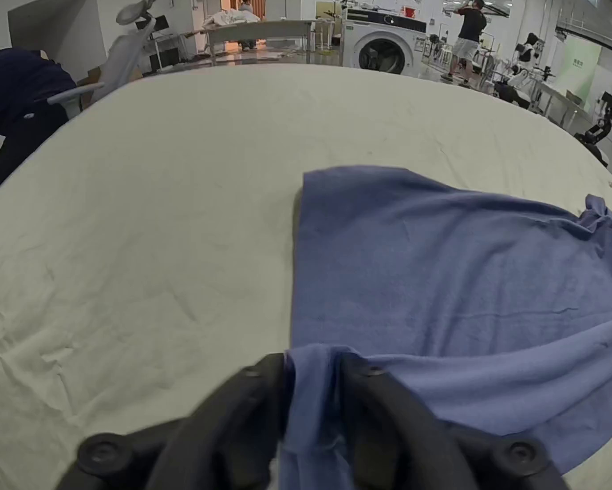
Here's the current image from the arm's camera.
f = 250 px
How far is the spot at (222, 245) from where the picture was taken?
about 7.7 in
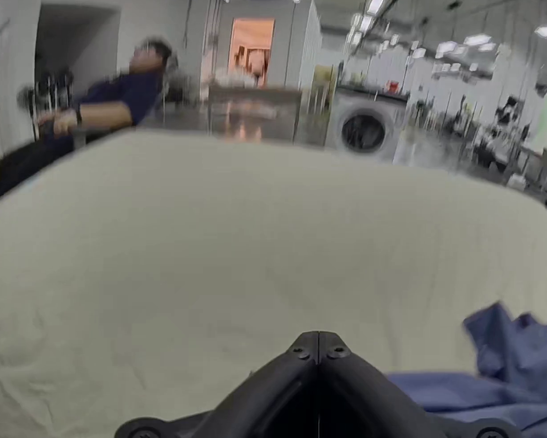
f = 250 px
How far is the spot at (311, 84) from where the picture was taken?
about 256.0 in
